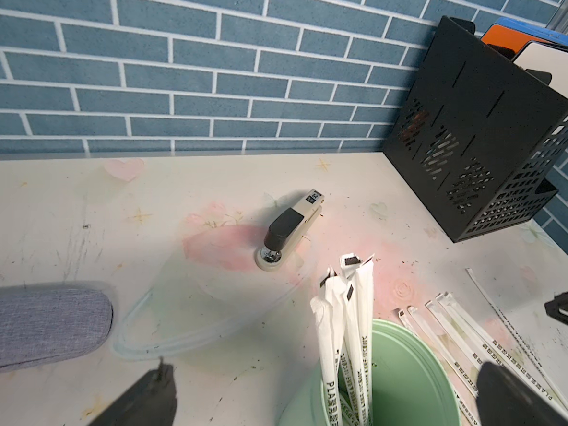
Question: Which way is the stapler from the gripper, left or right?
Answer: Left.

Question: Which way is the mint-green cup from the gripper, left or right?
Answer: Right.

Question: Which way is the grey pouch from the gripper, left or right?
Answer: Left.

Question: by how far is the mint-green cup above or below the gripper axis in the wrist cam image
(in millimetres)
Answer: Down by 165 millimeters.

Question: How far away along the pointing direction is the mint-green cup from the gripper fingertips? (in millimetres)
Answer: 82 millimeters.

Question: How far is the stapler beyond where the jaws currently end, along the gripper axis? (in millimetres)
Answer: 303 millimeters.

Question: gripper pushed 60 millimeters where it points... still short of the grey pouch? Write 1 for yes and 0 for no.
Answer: 1

